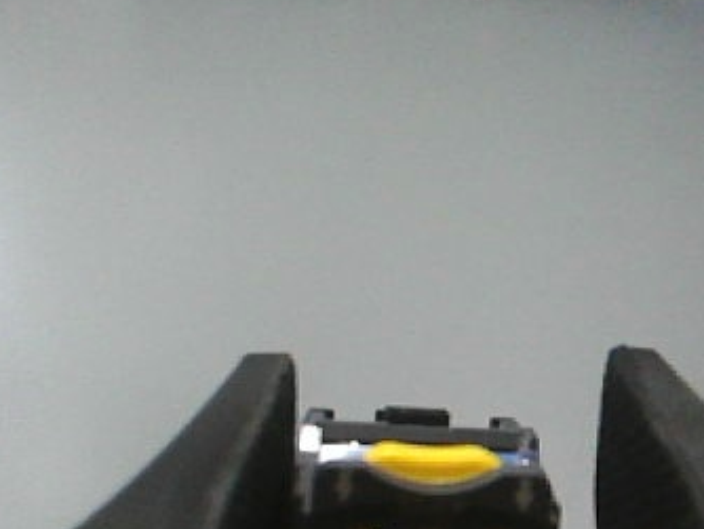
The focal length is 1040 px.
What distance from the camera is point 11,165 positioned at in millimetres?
2420

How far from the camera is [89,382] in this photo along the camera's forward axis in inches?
69.90

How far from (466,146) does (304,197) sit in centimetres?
43.9

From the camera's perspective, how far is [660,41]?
3.01 m

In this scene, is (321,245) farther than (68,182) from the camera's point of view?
No

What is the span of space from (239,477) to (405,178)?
7.397 ft

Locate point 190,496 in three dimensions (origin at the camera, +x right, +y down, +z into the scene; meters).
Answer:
(-0.013, 0.019, 0.089)

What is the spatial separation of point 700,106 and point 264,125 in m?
1.12

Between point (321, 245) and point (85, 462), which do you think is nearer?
point (85, 462)

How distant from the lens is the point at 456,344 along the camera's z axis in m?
1.82

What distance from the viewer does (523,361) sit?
1780 millimetres

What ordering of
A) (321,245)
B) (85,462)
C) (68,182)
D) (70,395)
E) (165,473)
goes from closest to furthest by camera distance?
(165,473), (85,462), (70,395), (321,245), (68,182)

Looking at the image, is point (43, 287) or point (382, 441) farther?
point (43, 287)

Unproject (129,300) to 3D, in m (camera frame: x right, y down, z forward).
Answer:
(-0.401, 0.062, 1.966)

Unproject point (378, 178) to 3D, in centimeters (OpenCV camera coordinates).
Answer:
(5.9, -19.3, 233.8)

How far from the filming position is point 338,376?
1765mm

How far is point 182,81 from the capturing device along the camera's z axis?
2.81m

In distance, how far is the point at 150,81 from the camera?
280.9 cm

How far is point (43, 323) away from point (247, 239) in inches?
16.59

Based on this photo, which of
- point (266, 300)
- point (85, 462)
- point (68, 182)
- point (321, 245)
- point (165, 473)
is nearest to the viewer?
point (165, 473)

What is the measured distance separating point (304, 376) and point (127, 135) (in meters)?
1.02

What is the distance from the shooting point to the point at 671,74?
9.188 feet

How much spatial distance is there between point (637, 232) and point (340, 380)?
0.75 m
